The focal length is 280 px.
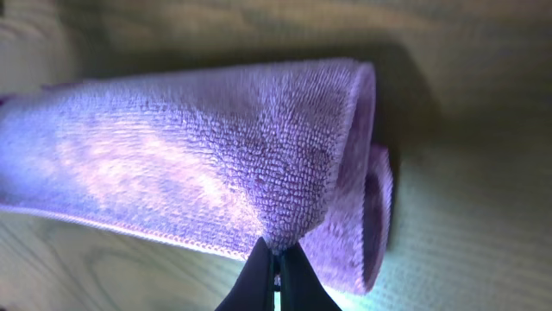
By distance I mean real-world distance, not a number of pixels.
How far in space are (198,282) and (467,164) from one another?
7.27 inches

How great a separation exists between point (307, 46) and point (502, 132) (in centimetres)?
9.4

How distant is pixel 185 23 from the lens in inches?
7.16

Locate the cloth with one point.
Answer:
[198,173]

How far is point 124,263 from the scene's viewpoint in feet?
0.813

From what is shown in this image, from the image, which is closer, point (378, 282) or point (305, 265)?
point (305, 265)

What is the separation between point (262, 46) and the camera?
157 mm

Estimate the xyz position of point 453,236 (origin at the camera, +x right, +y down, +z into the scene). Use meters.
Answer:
(0.079, 0.036, 0.122)

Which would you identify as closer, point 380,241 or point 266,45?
point 380,241

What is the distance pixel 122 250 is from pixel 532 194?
11.14 inches

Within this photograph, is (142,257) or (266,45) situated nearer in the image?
(266,45)

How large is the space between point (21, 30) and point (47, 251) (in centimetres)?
24.4

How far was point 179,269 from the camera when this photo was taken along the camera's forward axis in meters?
0.213

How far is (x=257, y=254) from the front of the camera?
77mm

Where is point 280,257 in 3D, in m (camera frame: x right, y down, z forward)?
(0.002, 0.029, 0.079)

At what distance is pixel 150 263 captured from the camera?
0.753ft

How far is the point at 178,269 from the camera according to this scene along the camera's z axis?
0.699 ft

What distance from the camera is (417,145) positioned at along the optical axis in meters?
0.125
